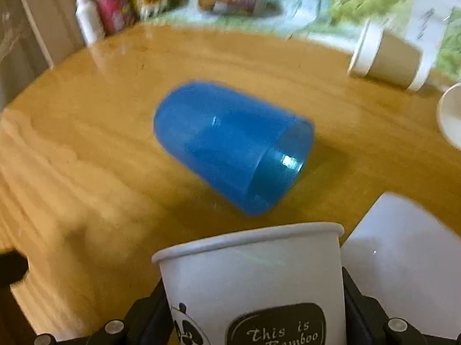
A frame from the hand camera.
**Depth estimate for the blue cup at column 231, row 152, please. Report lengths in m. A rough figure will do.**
Approx. 0.15 metres

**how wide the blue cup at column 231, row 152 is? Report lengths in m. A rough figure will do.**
Approx. 0.06 metres

